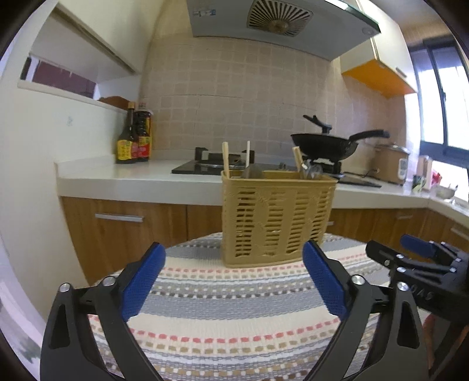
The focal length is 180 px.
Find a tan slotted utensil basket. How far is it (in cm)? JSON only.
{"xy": [271, 216], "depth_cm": 26.0}
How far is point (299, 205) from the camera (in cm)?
26.1
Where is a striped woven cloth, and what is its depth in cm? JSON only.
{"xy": [209, 322], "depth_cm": 17.2}
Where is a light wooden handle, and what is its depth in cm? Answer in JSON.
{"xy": [297, 154], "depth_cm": 31.7}
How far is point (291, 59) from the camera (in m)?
0.831
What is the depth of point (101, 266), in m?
0.412
